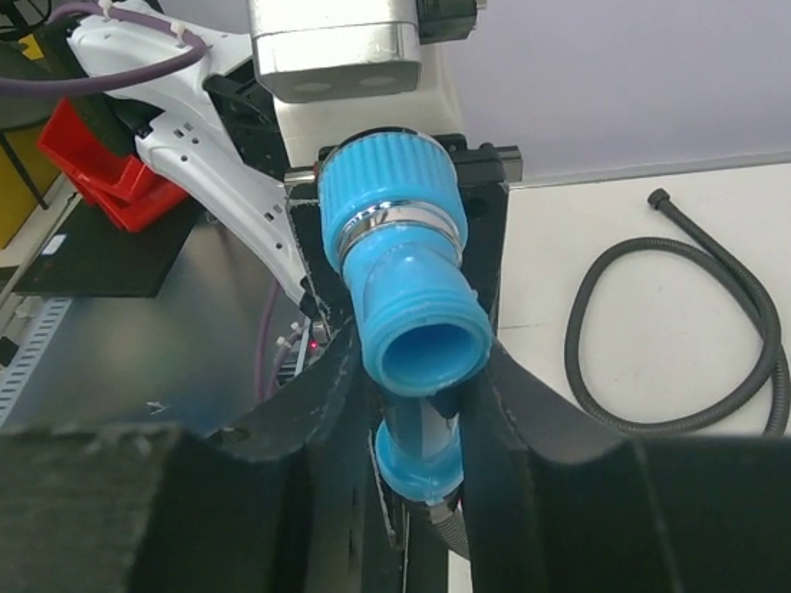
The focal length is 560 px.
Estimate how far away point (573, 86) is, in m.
0.687
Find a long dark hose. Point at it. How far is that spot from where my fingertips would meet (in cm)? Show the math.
Where the fingertips would meet: pixel (417, 328), depth: about 14.9 cm
Long dark hose: pixel (718, 263), depth: about 57.9 cm
Ahead = object depth - fingertip depth = 57.9 - 14.9 = 43.0 cm
Right of the fingertips: about 30.9 cm
Down from the fingertips: about -1.7 cm
Distance = sqrt(ahead^2 + right^2 + down^2) = sqrt(43.0^2 + 30.9^2 + (-1.7)^2) = 53.0 cm
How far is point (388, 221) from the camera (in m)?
0.121
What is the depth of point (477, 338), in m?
0.102
